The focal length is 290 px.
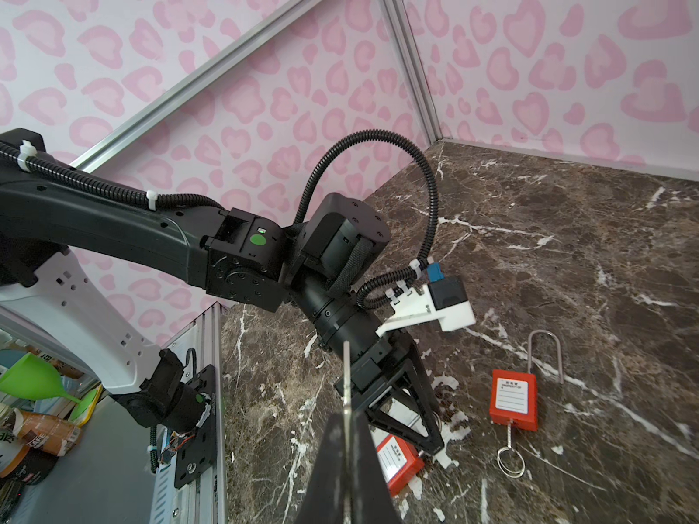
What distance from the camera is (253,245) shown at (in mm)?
273

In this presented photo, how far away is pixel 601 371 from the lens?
285 mm

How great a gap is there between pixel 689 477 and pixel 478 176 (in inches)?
18.96

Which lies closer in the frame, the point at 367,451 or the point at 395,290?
the point at 367,451

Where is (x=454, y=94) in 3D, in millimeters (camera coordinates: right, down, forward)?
(242, -363, 682)

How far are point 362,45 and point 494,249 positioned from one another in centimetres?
54.0

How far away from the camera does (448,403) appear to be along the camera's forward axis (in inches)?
13.14

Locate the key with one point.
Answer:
(346, 377)

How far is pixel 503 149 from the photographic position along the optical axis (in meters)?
0.602

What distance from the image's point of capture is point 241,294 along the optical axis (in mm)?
271

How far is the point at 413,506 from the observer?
0.938ft

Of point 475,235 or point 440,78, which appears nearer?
point 475,235

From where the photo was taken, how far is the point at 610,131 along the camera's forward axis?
0.451m

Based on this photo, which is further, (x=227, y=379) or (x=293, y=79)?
(x=293, y=79)

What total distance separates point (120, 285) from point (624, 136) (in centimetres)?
99.8

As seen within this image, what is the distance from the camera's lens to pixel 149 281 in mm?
699

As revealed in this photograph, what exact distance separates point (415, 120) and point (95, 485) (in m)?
1.020

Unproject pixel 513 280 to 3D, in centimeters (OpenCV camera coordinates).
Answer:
(22.0, 2.3, 39.7)
